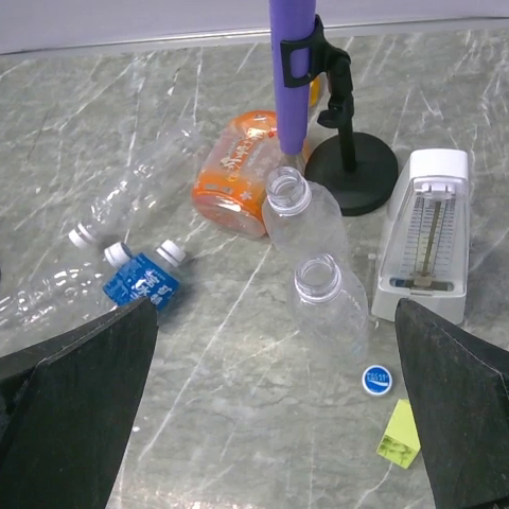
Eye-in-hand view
Q: Should I advise someone starting from the white cap near (118, 253) to search to the left in the image for the yellow-green block near (399, 445)?
A: no
Q: Were the yellow-green block near (399, 445) dragged directly away from the gripper, would it drift right or left in this view?
A: right
Q: To push the white cap near (118, 253) out of the shot without it ever being centred, should the camera turn left or right?
A: right
